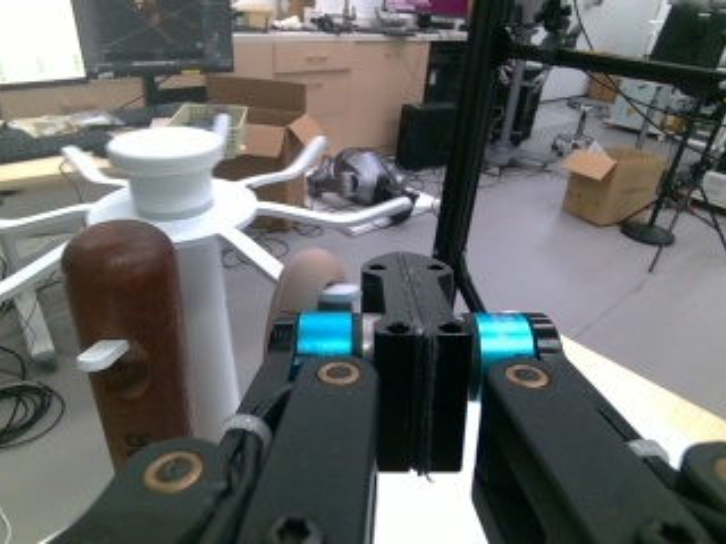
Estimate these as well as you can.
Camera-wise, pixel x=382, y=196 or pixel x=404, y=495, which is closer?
pixel x=404, y=495

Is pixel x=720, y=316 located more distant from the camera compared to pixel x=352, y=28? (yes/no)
No

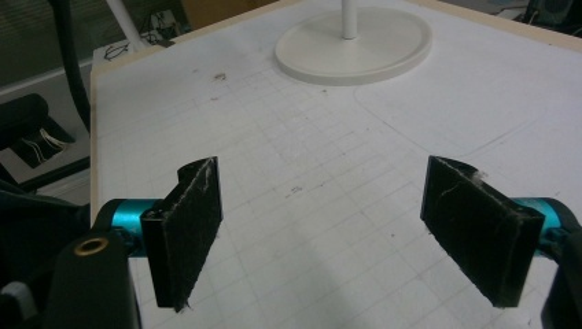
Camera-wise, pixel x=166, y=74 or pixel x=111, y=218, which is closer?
pixel x=111, y=218

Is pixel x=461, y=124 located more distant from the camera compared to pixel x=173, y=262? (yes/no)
Yes

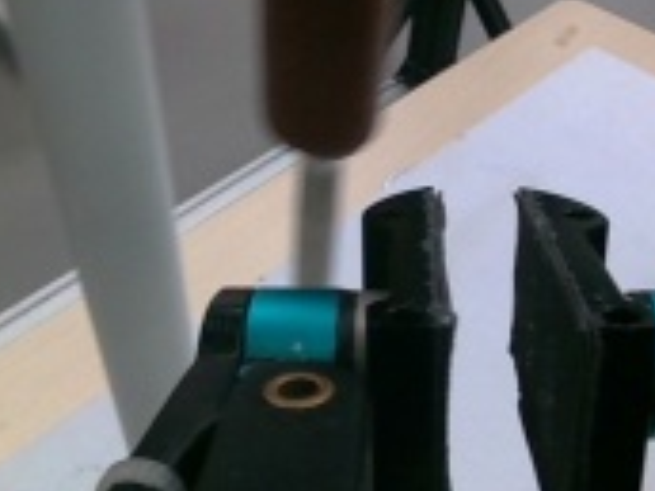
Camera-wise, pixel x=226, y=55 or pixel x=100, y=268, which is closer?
pixel x=100, y=268

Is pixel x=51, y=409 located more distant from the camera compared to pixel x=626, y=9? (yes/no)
No

